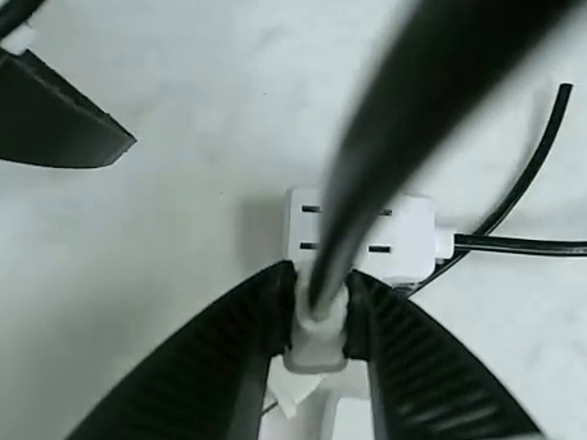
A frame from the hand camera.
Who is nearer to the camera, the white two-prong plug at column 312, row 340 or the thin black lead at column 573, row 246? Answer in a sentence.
Checking the white two-prong plug at column 312, row 340 against the thin black lead at column 573, row 246, the one with less depth is the white two-prong plug.
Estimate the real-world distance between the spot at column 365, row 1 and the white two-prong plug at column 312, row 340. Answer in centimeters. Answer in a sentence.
The distance separating the spot at column 365, row 1 and the white two-prong plug at column 312, row 340 is roughly 17.0 cm.
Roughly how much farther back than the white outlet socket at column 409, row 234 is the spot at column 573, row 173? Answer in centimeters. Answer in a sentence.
The distance from the camera to the spot at column 573, row 173 exceeds that to the white outlet socket at column 409, row 234 by 3.7 cm.
